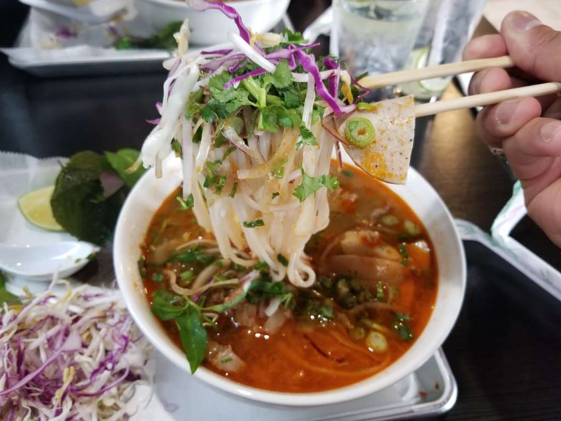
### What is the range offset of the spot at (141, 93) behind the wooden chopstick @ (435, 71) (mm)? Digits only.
231

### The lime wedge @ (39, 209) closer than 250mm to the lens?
No

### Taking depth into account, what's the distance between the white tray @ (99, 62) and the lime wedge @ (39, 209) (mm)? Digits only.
179

